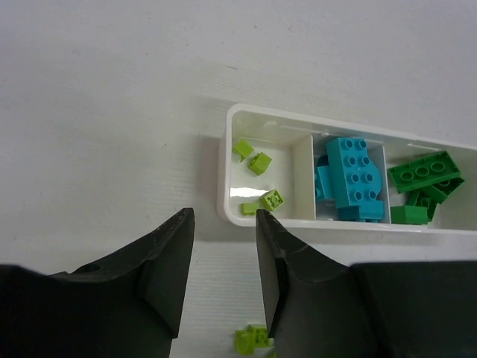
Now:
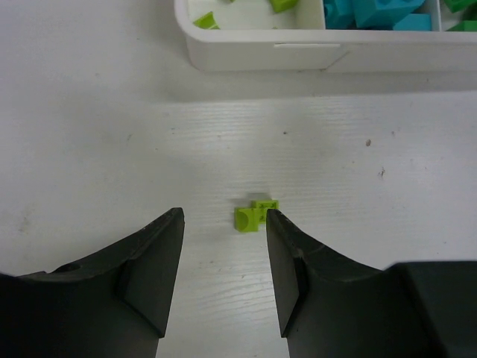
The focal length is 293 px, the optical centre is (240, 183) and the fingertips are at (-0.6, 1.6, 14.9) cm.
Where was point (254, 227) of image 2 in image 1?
[251, 350]
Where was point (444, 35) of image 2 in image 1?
[391, 227]
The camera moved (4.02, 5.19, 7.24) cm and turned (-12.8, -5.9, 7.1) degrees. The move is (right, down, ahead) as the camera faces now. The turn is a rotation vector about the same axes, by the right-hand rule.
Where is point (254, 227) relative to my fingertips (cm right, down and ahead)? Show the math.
Same point in image 1: (251, 350)
Lens distortion: too large to triangulate
Estimated depth ≈ 19.6 cm
Right of the camera = (x - centre x) * depth / focal length = (254 - 240) * 19.6 / 293 = 0.9 cm
Down from the camera = (y - centre y) * depth / focal length = (227 - 183) * 19.6 / 293 = 2.9 cm
From the fingertips = (right, down, depth) - fingertips = (0.9, 2.9, 19.6) - (-0.6, 1.6, 14.9) = (1.5, 1.3, 4.7) cm
Between the fingers? no
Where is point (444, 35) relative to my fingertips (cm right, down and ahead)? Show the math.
Same point in image 1: (391, 227)
Lens distortion: small
With the camera's turn undone = (391, 227) rotated by (12.8, 5.9, -7.1) degrees = (432, 140)
Parallax in y = 140 - 35 = 105 px
Pixels from centre = 140 - 183 = -43 px
Depth = (focal length * move down - pixels from centre * move ahead) / parallax = (293 * 5.19 - (-43) * 7.24) / 105 = (1520.67 - (-311.32)) / 105 = 1831.99 / 105 = 17.4 cm
Right of the camera ≈ 12.3 cm
Down from the camera ≈ -8.9 cm
From the fingertips = (right, down, depth) - fingertips = (12.3, -8.9, 17.4) - (-0.6, 1.6, 14.9) = (12.9, -10.5, 2.5) cm
Between the fingers? no
